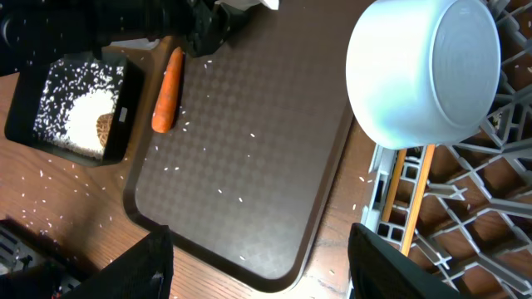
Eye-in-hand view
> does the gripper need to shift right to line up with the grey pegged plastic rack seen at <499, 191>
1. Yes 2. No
1. Yes
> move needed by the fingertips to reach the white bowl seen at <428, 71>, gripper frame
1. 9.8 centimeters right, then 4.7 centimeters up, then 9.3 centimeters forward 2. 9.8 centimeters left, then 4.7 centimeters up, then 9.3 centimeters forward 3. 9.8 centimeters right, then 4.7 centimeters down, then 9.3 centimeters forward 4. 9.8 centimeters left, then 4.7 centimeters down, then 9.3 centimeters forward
1. 9.8 centimeters right, then 4.7 centimeters up, then 9.3 centimeters forward
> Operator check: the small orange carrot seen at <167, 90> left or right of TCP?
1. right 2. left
2. left
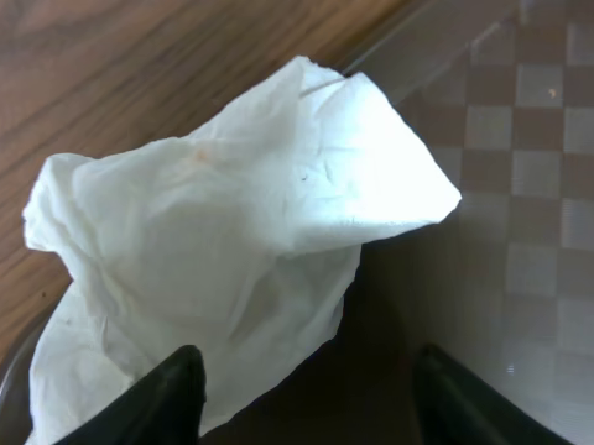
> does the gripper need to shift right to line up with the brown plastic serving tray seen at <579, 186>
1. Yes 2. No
1. Yes
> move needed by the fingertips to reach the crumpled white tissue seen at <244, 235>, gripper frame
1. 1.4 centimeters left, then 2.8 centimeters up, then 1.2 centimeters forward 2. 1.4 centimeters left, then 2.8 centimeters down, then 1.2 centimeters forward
1. 1.4 centimeters left, then 2.8 centimeters up, then 1.2 centimeters forward
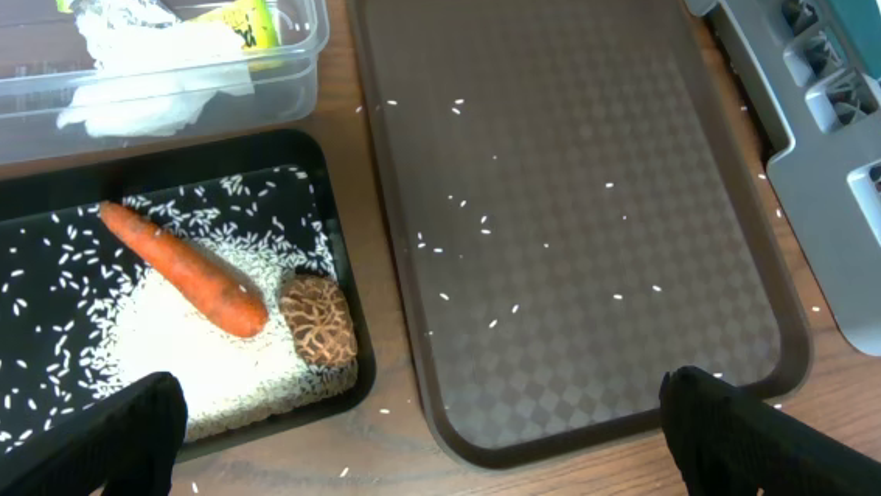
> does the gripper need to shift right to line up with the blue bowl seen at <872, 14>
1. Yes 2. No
1. Yes
